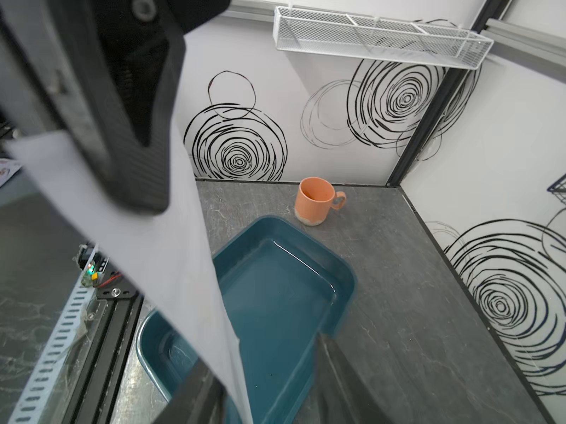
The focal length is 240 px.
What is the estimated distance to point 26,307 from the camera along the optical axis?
397mm

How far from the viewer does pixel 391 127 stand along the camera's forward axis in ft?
2.399

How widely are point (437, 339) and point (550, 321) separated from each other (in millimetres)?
196

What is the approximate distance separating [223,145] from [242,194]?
15.4 cm

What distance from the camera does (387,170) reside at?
84.3 centimetres

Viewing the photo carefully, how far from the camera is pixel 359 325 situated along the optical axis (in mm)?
484

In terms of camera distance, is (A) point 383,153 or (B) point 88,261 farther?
(A) point 383,153

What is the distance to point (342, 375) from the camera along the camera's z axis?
71 millimetres

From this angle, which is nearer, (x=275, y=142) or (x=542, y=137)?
(x=542, y=137)

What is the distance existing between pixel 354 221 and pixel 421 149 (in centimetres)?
33.9

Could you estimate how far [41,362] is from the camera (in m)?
0.353

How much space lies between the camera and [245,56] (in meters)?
0.556

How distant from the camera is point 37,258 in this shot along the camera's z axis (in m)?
0.455

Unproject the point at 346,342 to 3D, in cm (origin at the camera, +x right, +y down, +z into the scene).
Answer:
(11.9, 23.0, 45.8)

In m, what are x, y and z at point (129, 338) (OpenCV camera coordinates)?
(-0.267, 0.205, 0.398)

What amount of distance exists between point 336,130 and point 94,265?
26.81 inches

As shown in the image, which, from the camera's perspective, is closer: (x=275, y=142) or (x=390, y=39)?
(x=390, y=39)

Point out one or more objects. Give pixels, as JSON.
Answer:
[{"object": "lifted menu", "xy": [172, 256]}]
